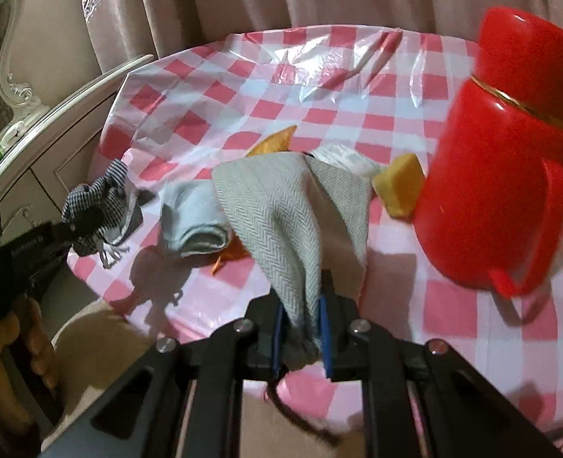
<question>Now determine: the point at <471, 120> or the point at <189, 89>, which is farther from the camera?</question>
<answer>point at <189, 89></answer>
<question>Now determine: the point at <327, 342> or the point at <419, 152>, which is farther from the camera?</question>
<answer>point at <419, 152></answer>
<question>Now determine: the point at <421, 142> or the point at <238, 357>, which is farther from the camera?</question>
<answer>point at <421, 142></answer>
